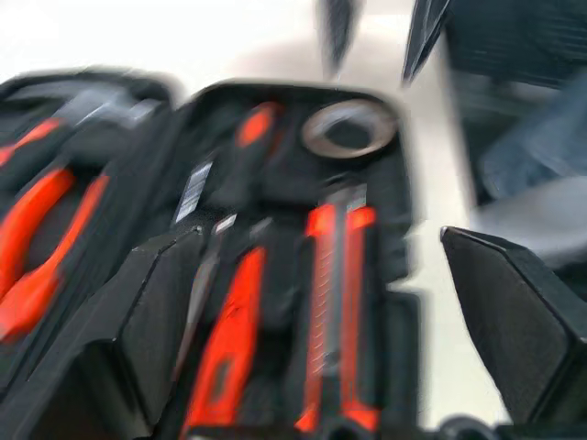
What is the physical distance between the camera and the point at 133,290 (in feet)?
0.217

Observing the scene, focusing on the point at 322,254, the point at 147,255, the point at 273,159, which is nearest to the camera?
the point at 147,255

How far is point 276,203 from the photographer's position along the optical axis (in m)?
0.204

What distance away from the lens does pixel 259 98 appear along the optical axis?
0.240 meters

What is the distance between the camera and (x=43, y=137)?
0.741 ft

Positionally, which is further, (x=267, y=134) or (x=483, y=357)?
(x=267, y=134)

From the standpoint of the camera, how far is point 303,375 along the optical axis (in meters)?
0.146

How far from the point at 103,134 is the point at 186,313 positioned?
0.183 meters

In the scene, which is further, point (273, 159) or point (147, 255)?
point (273, 159)

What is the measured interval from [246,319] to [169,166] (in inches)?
4.05

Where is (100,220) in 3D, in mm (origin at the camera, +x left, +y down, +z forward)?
(99, 0, 184)

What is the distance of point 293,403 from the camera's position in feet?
0.470

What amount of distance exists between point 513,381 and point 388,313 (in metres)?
0.086

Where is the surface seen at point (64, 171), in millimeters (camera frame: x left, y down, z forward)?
(133, -29, 209)

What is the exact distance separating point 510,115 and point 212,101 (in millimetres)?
870

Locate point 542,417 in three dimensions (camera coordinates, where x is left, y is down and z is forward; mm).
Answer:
(-44, 35, 63)

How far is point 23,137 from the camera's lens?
0.227m

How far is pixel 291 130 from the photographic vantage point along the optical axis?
23.1 centimetres

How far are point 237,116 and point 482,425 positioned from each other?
22.3 cm

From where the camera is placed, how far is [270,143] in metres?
0.220

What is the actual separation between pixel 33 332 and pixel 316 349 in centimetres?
11.8

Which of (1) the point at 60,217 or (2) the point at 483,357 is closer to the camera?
(2) the point at 483,357

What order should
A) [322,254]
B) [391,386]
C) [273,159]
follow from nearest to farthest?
[391,386] < [322,254] < [273,159]
